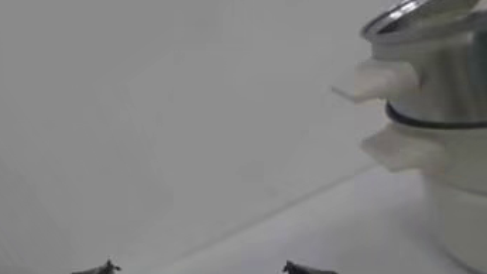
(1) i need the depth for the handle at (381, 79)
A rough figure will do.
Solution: The distance from the camera to the handle at (381, 79) is 13 inches.
